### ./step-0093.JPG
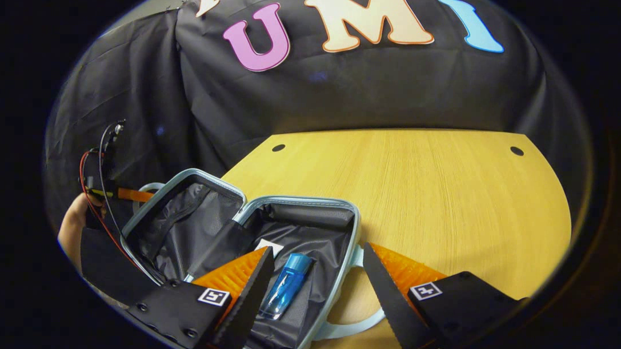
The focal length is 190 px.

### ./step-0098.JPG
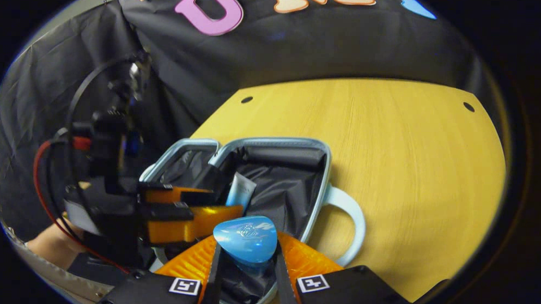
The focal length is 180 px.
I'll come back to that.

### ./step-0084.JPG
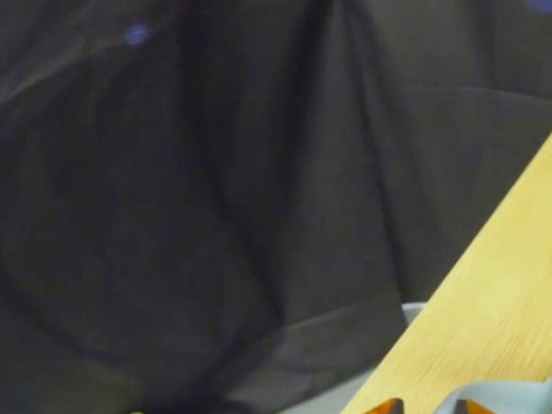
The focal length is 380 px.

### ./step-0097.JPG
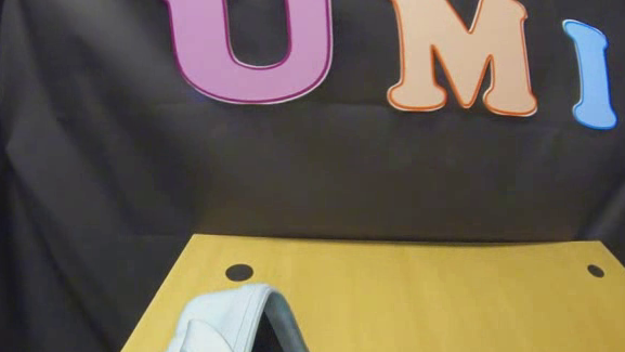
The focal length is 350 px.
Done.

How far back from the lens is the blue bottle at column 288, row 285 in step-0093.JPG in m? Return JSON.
{"estimate_m": 0.244}
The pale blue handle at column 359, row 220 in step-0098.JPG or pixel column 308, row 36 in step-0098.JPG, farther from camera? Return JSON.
{"estimate": "pixel column 308, row 36 in step-0098.JPG"}
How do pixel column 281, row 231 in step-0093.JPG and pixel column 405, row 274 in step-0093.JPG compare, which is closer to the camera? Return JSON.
{"estimate": "pixel column 405, row 274 in step-0093.JPG"}
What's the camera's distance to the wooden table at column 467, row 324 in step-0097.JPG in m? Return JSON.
{"estimate_m": 0.490}
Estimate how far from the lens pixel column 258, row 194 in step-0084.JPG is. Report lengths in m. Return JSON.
{"estimate_m": 0.582}
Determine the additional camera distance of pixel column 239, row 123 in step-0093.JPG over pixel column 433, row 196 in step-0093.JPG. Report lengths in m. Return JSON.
{"estimate_m": 0.481}
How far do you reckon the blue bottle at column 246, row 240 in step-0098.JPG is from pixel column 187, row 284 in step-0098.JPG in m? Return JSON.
{"estimate_m": 0.056}
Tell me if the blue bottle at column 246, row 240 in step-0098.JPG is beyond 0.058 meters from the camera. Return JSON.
{"estimate": true}
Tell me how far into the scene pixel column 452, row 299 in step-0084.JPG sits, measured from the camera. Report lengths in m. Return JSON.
{"estimate_m": 0.227}
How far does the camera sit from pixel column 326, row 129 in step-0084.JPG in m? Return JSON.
{"estimate_m": 0.582}
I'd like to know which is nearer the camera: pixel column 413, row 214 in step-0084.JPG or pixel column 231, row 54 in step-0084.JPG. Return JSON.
{"estimate": "pixel column 231, row 54 in step-0084.JPG"}
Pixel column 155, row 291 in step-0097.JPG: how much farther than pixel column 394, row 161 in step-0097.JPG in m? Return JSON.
{"estimate_m": 0.101}
